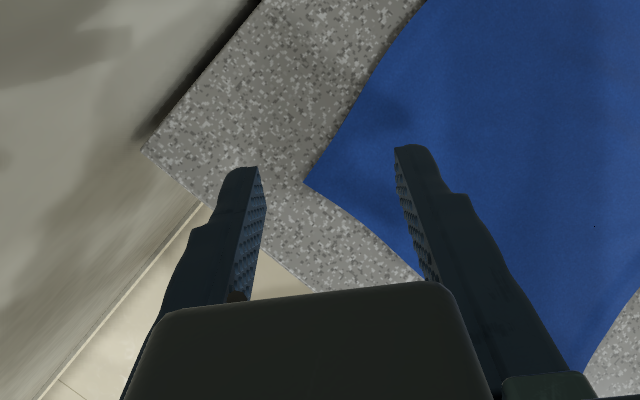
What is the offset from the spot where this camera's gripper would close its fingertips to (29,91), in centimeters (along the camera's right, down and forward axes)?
(-11.7, -3.5, 2.5)

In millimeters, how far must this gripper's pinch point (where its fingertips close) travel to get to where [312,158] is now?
192

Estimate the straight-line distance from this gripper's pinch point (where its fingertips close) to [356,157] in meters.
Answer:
0.19

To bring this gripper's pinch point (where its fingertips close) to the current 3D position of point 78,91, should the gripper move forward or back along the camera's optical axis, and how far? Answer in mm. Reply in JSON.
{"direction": "forward", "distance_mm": 62}

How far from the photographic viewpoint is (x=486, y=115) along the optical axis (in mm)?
361

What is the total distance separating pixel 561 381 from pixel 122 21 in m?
0.22

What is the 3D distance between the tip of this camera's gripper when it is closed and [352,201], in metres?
0.19

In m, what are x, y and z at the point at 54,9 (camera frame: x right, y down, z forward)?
(-0.092, -0.066, 0.170)

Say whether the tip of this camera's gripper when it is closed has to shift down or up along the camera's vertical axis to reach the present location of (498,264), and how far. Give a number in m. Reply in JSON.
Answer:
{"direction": "down", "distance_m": 0.021}

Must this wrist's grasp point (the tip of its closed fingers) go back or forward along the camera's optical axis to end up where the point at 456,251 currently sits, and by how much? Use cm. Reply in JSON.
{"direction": "back", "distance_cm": 6.3}

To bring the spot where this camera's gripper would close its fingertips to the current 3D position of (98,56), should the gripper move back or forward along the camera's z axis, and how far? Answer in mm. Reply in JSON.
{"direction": "forward", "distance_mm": 54}

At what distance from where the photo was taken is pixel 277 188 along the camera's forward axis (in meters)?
0.36

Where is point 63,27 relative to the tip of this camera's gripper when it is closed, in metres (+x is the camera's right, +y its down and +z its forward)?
(-0.098, -0.056, 0.014)

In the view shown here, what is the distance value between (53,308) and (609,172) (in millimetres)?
584

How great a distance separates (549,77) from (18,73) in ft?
1.10

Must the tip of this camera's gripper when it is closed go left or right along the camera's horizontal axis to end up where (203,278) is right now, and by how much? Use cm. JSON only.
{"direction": "left", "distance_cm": 2.9}

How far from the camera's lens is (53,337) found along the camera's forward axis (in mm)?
744

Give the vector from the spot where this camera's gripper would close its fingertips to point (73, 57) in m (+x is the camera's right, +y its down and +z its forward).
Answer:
(-0.105, -0.052, 0.036)

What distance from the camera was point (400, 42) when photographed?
35.0 cm

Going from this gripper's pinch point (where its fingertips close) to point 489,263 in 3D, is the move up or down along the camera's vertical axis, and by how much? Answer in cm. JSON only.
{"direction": "down", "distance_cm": 2.1}
